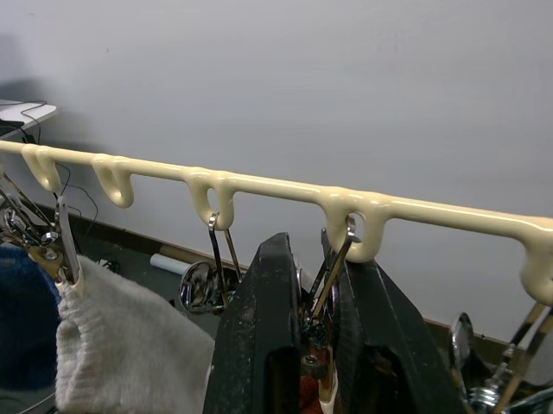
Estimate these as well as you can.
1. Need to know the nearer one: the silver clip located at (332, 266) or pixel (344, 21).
The silver clip located at (332, 266).
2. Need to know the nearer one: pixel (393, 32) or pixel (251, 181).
Pixel (251, 181).
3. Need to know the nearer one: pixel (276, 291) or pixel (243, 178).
Pixel (276, 291).
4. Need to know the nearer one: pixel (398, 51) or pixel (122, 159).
Pixel (122, 159).
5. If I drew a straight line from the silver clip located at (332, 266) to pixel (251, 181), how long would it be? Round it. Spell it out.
Three centimetres.
